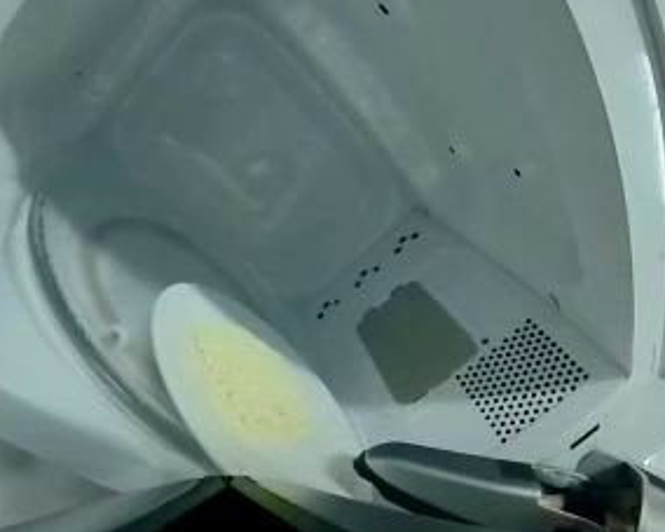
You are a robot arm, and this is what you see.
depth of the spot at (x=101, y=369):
0.105 m
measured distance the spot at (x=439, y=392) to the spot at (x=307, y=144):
0.230 m
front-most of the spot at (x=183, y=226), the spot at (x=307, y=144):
the spot at (x=183, y=226)
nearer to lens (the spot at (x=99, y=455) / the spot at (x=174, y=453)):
the spot at (x=99, y=455)
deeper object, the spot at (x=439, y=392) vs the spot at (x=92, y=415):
the spot at (x=439, y=392)
